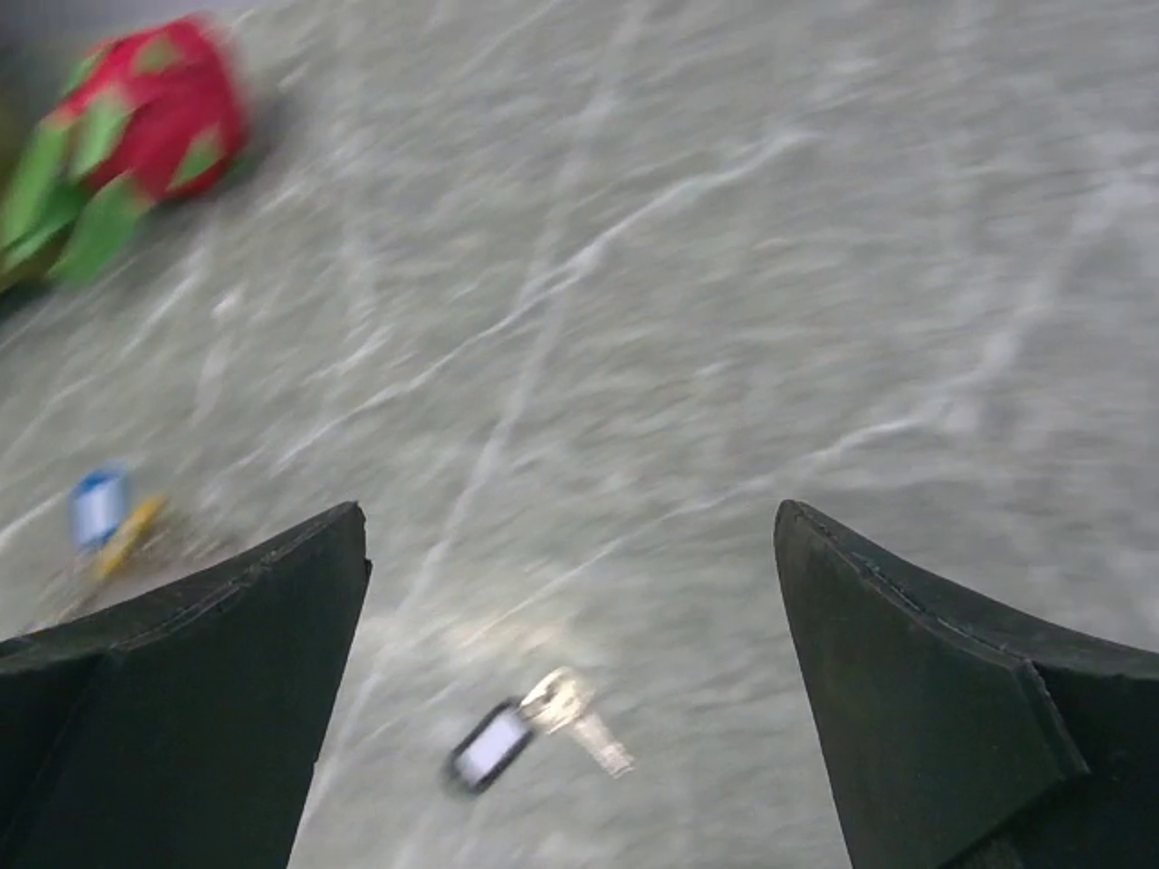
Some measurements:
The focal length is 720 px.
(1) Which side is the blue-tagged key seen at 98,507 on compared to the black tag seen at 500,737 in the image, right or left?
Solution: left
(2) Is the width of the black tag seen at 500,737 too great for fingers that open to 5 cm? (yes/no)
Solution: no
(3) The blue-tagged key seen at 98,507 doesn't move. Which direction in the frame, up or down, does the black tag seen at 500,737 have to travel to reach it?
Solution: up
